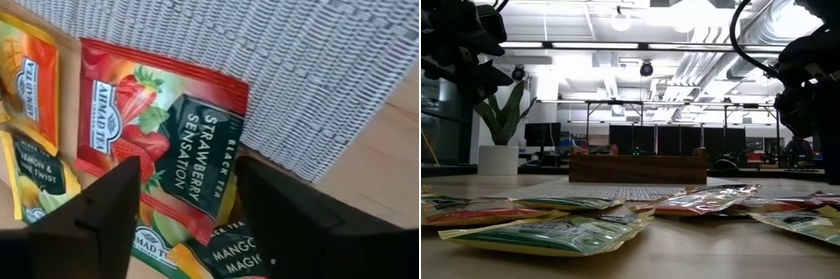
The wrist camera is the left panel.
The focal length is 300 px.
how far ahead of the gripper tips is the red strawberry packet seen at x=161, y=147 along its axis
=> 0.9 centimetres
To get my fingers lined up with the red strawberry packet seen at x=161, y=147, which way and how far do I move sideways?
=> left 1.2 centimetres
